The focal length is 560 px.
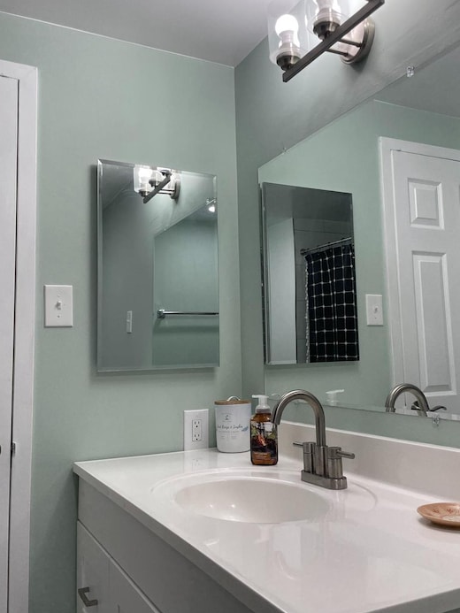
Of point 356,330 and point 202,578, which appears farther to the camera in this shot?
point 356,330

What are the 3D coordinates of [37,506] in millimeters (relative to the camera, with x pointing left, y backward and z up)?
(565, -1691, -587)

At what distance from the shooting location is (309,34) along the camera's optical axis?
1.57 meters

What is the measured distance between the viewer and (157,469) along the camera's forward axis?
160 cm

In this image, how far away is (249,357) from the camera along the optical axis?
1986 millimetres

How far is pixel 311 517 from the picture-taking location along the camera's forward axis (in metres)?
1.26

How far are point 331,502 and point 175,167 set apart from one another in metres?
1.26

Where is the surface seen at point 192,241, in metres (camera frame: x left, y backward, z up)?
(0.13, -1.94, 0.22)

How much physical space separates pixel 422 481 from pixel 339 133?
0.92m

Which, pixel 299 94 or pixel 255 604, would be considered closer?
pixel 255 604

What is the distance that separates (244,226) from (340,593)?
1.46m

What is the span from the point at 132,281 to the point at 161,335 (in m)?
0.20

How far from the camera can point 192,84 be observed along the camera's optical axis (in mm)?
2031

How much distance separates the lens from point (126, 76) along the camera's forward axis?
1918 mm

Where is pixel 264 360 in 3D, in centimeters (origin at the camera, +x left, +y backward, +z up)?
(-11, -190, -18)

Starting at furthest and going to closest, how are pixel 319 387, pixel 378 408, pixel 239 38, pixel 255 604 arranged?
pixel 239 38 → pixel 319 387 → pixel 378 408 → pixel 255 604

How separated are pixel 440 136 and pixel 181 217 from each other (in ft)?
3.17

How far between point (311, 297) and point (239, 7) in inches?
37.0

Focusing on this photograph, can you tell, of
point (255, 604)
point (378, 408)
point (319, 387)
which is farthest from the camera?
point (319, 387)

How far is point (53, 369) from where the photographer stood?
1.74 metres

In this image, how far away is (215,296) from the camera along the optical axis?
1.98m

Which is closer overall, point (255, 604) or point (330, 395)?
point (255, 604)

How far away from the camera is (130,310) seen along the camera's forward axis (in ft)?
6.02
